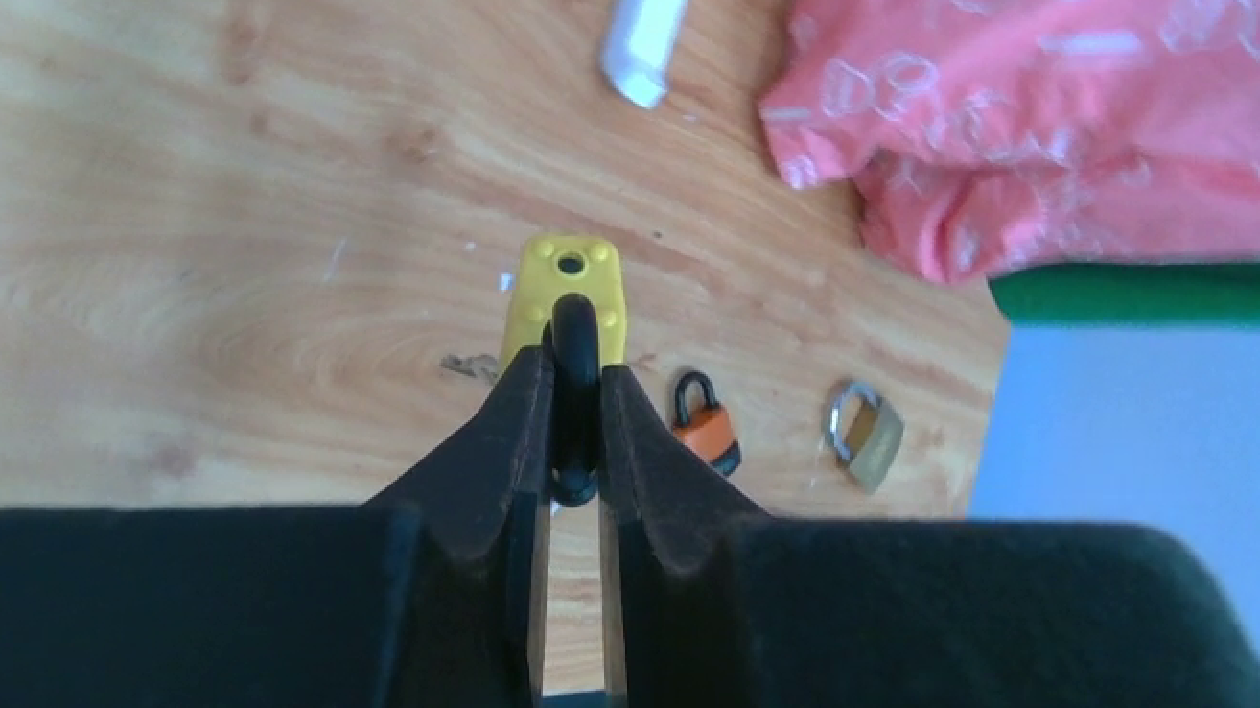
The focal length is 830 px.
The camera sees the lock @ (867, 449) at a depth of 65.2 cm.
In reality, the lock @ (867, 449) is 6.0 cm wide.
